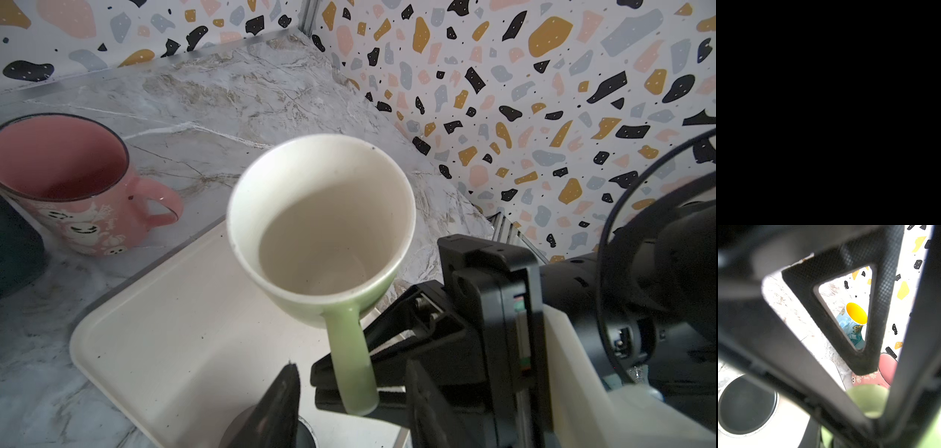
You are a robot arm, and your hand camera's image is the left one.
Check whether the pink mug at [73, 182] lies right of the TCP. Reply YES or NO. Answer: NO
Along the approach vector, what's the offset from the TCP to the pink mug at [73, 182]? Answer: Close to 200 mm.
